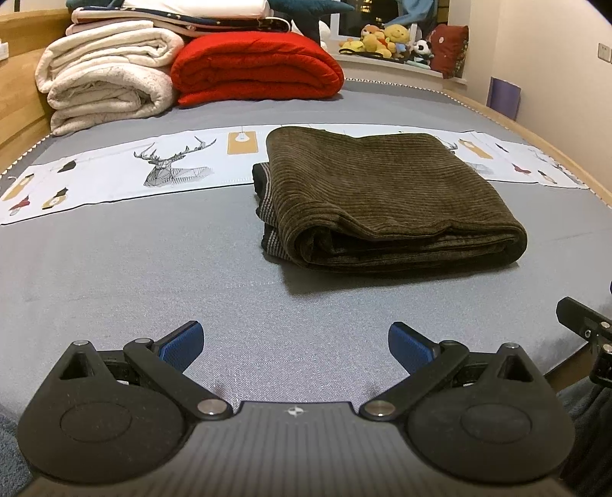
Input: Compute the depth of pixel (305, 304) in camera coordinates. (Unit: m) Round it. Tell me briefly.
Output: 0.25 m, roughly.
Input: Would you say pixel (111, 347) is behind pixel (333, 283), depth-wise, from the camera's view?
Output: no
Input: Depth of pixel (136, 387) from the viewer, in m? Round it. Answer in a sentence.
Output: Pixel (136, 387) sits about 0.06 m away.
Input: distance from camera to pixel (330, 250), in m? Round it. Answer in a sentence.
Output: I'd say 0.24 m.
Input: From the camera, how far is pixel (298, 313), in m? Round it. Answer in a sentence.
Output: I'd estimate 0.25 m.
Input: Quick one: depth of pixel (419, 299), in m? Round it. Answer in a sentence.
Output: It's roughly 0.26 m from the lens.
